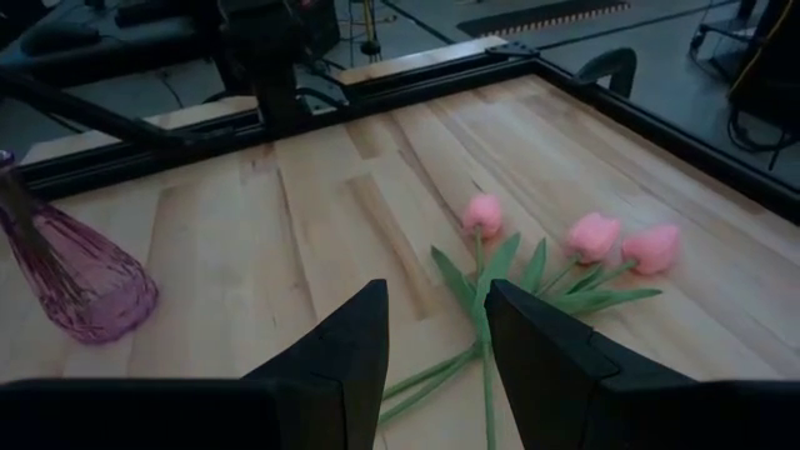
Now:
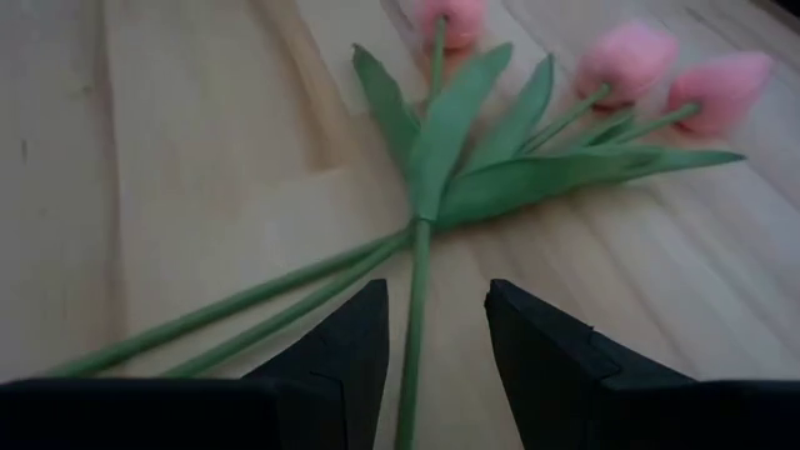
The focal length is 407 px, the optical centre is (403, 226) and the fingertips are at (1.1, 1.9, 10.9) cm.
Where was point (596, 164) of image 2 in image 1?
[570, 305]
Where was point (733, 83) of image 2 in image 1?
[654, 245]
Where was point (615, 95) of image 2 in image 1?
[586, 259]
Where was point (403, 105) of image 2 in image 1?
[463, 278]
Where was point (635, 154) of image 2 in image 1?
[593, 297]
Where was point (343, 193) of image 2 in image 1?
[433, 332]
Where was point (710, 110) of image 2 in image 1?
[645, 261]
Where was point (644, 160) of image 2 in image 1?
[601, 299]
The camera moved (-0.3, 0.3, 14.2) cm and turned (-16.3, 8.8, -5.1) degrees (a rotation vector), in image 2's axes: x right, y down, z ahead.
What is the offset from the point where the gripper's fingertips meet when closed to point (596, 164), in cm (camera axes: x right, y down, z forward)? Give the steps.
Same point in image 1: (570, 305)
Lens distortion: small
Corrected for the turn = (570, 305) rotated by (16.3, -8.8, 5.1) degrees = (496, 198)
Parallax in x = 496 - 596 = -100 px
Pixels from centre = 496 - 403 = 93 px
Depth = (focal length * move right - pixels from centre * move ahead) / parallax = (407 * (-0.3) - 93 * 14.2) / (-100) = (-122.1 - 1320.6) / (-100) = -1442.7 / (-100) = 14.4 cm
Right of the camera = (x - centre x) * depth / focal length = (596 - 403) * 14.4 / 407 = 6.8 cm
Down from the camera = (y - centre y) * depth / focal length = (164 - 226) * 14.4 / 407 = -2.2 cm
Offset = (right, down, depth) - fingertips = (6.8, -2.2, 14.4) - (1.1, 1.9, 10.9) = (5.7, -4.1, 3.5) cm
Between the fingers? no
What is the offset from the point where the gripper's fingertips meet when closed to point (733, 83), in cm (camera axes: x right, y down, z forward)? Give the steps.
Same point in image 1: (654, 245)
Lens distortion: small
Corrected for the turn = (654, 245) rotated by (16.3, -8.8, 5.1) degrees = (581, 149)
Parallax in x = 581 - 733 = -152 px
Pixels from centre = 581 - 403 = 178 px
Depth = (focal length * move right - pixels from centre * move ahead) / parallax = (407 * (-0.3) - 178 * 14.2) / (-152) = (-122.1 - 2527.6) / (-152) = -2649.7 / (-152) = 17.4 cm
Right of the camera ~ 14.3 cm
Down from the camera ~ -6.2 cm
Offset = (right, down, depth) - fingertips = (14.3, -6.2, 17.4) - (1.1, 1.9, 10.9) = (13.2, -8.1, 6.5) cm
Between the fingers? no
